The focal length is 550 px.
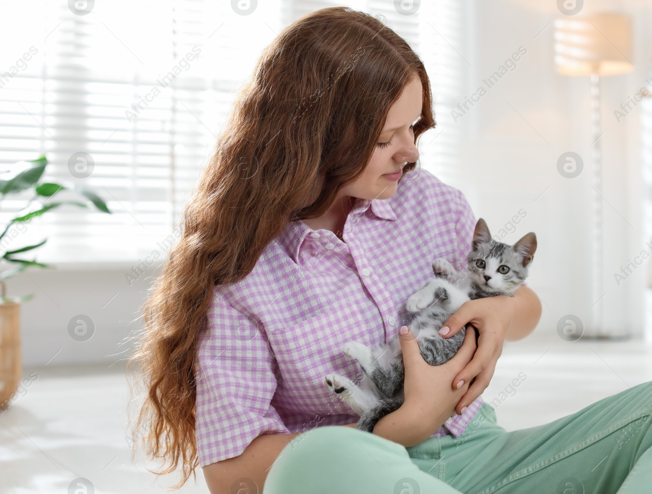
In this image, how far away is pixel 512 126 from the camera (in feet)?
11.5

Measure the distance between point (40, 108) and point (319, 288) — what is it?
2.49 metres

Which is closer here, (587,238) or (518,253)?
(518,253)

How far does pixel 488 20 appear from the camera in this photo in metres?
3.46

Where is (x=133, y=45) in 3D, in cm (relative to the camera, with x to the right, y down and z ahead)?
(-103, -108, 294)

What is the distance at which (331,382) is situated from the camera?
0.94 metres

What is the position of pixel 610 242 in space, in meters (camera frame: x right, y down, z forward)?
(1.77, -0.03, 3.41)

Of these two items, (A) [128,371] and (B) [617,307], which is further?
(B) [617,307]

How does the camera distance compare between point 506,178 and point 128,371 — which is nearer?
point 128,371

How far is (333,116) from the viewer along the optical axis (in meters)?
1.01

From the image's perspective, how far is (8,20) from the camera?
278cm

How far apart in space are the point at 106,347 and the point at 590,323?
285 cm

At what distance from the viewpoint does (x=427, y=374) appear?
3.07 feet

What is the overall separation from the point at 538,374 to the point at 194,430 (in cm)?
206

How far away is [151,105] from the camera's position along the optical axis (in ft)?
9.79

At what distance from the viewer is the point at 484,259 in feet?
3.79

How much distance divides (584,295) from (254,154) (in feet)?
10.1

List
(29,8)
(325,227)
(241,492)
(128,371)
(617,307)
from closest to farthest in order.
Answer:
(241,492) → (325,227) → (128,371) → (29,8) → (617,307)

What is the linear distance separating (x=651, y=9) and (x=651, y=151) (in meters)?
0.94

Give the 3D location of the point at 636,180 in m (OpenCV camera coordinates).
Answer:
(1.91, -0.41, 3.38)

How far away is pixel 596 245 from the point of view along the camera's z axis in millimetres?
3389

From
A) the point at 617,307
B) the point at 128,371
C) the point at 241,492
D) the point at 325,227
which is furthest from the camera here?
the point at 617,307

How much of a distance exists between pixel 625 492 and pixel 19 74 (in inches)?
122
